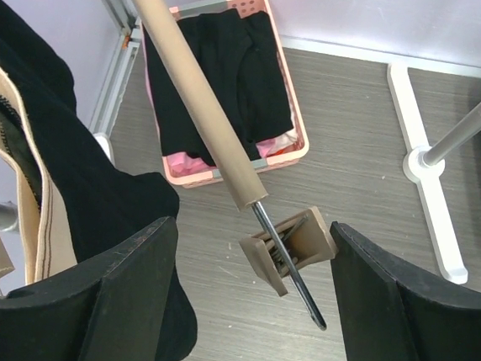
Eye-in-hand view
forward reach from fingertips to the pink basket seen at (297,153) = 28.9 cm.
